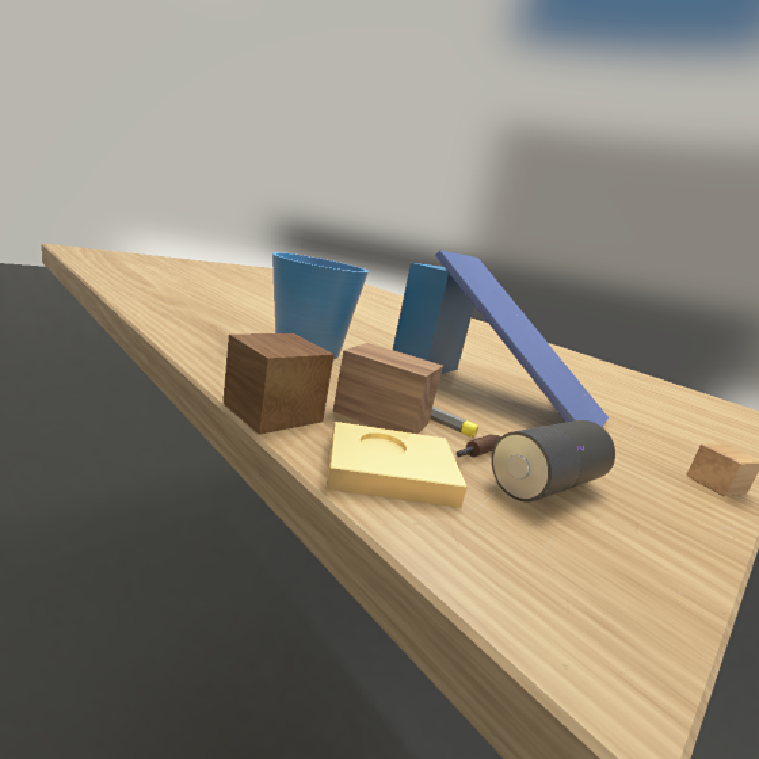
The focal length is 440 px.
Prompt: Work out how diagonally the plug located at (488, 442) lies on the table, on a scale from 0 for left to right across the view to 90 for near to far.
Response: 44 degrees.

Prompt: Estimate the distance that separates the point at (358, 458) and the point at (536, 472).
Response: 3.2in.

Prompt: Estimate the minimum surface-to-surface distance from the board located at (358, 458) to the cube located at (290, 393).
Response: 0.8in.

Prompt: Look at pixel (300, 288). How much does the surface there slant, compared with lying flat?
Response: 81 degrees.

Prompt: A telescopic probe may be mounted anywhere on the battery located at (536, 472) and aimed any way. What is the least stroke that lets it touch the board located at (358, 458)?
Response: 0.8in.

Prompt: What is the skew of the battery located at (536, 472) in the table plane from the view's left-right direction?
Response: 36 degrees.

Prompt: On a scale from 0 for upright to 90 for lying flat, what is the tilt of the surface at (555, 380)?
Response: 56 degrees.

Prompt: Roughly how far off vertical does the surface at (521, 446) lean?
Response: 1 degree.

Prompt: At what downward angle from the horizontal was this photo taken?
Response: 18 degrees.

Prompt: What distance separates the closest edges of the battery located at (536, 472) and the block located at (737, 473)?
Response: 3.4in.

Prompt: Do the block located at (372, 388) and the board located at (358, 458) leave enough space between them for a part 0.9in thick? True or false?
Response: False.

